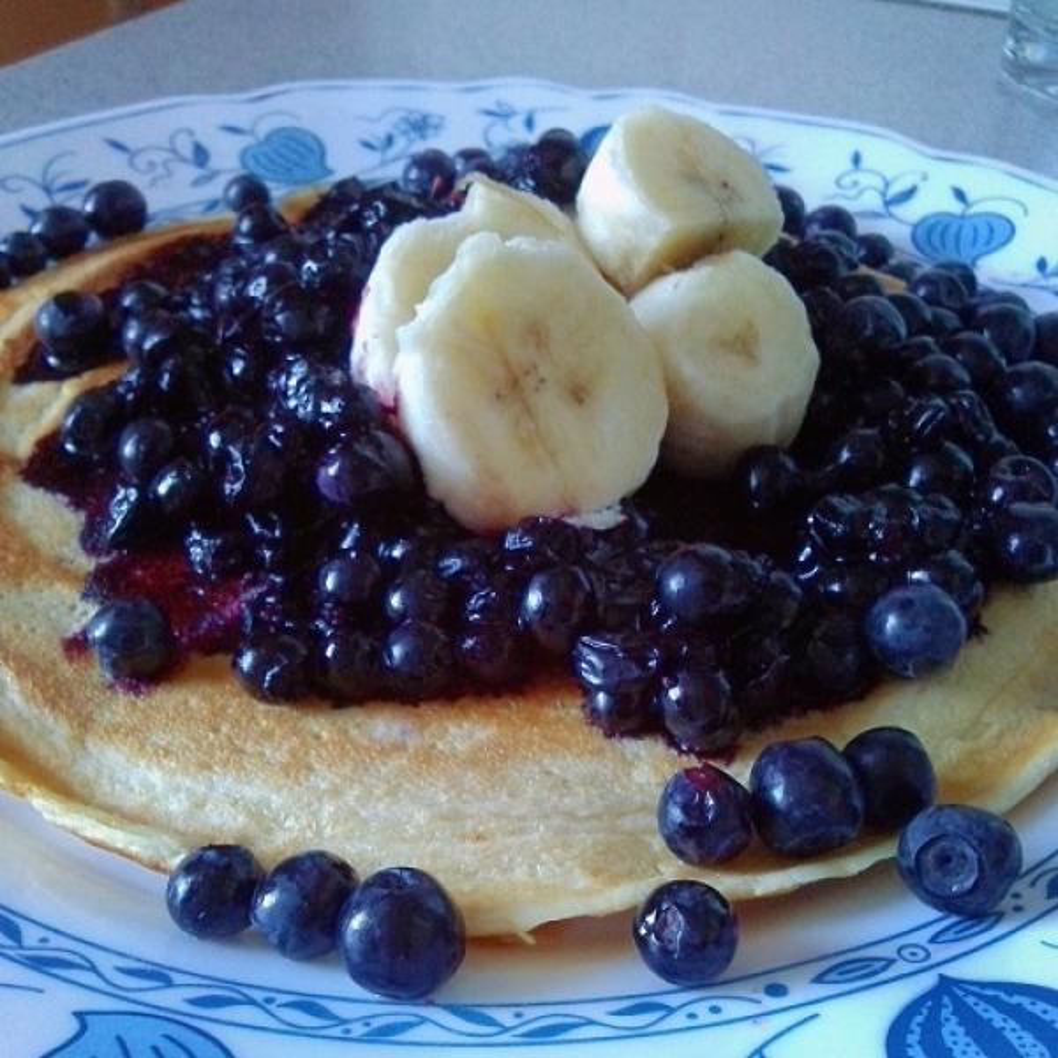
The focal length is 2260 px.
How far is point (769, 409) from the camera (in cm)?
27.2
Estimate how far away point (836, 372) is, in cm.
29.1
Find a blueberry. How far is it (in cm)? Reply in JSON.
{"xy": [401, 935], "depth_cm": 21.8}
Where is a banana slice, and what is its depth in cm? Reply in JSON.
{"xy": [528, 385], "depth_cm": 25.9}
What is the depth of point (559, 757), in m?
0.244
